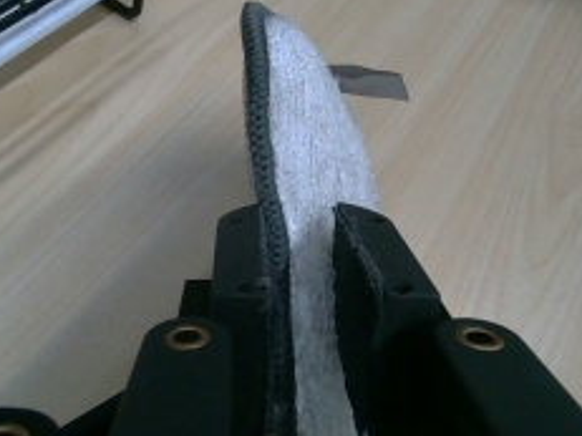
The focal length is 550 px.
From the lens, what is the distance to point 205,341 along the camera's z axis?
2.67 inches

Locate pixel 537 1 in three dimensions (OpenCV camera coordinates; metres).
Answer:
(0.145, -0.128, 0.331)

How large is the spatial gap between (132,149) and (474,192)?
138mm

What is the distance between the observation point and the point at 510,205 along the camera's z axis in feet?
0.760

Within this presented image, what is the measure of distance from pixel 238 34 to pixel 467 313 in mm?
149

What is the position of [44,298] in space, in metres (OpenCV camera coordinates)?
(-0.072, 0.023, 0.154)

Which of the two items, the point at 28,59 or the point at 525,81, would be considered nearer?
the point at 28,59

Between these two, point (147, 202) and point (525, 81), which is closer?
point (147, 202)

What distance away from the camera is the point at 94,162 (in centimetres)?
18.3

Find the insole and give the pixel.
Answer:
(311, 165)

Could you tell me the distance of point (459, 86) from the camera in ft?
0.868

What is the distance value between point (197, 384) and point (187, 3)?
21.6 cm

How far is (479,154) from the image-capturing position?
243 mm

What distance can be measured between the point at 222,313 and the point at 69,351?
0.093m

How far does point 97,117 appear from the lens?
19.3 centimetres

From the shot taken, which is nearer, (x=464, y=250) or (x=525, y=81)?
(x=464, y=250)

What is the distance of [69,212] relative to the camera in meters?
0.170

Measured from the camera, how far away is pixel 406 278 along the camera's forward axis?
0.081m
